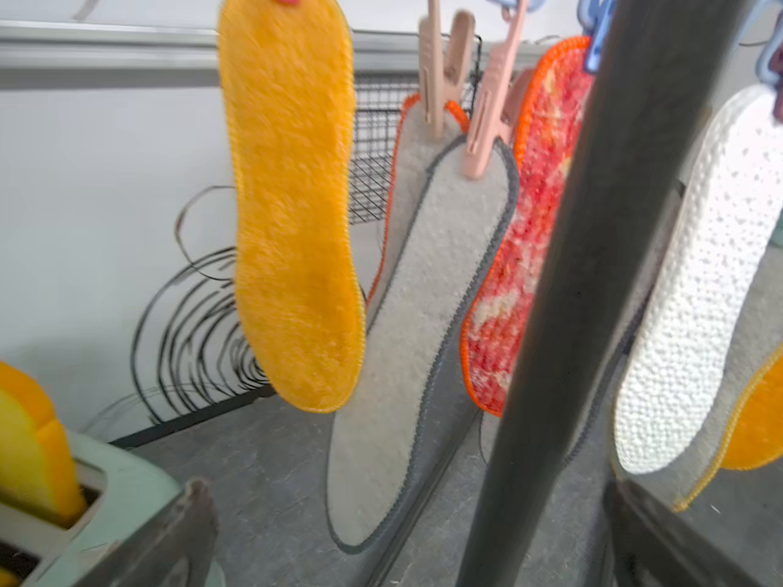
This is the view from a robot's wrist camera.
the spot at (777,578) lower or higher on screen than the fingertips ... Lower.
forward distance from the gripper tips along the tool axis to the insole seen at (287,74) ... 0.10 m.
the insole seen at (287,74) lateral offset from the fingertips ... Left by 0.04 m.
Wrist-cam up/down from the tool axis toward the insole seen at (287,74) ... Up.
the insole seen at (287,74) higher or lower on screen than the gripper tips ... Higher.
